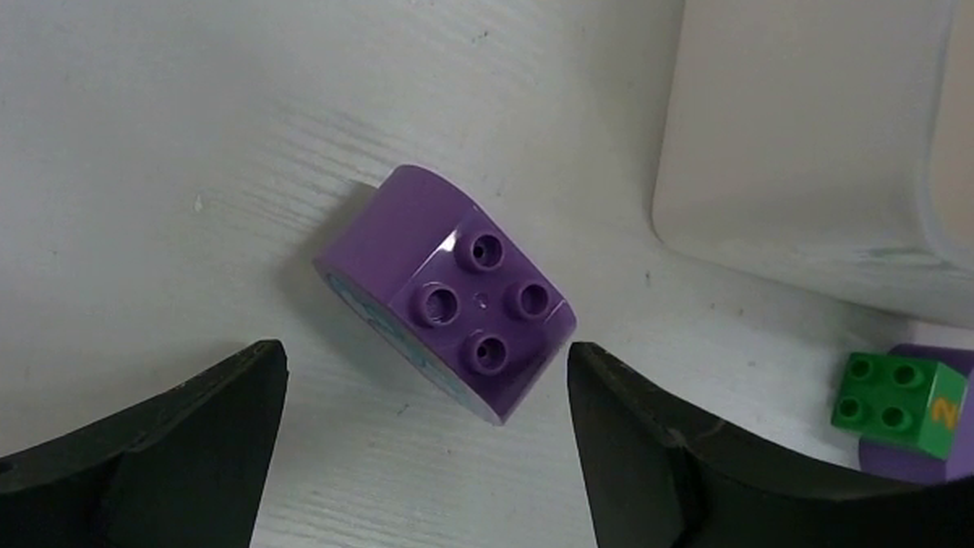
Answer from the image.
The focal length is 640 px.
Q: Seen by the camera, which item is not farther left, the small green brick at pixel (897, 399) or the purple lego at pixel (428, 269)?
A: the small green brick
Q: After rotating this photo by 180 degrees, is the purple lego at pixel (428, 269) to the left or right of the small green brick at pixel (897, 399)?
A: right
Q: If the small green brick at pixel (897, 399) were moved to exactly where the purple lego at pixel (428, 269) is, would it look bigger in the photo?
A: yes
